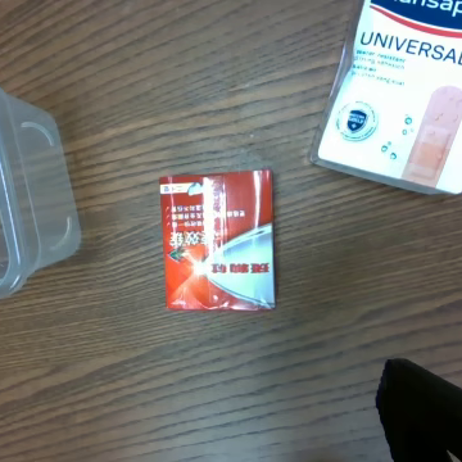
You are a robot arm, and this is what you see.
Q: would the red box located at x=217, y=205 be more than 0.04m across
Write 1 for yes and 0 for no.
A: 1
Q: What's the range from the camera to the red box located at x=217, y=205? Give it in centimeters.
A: 25.9cm
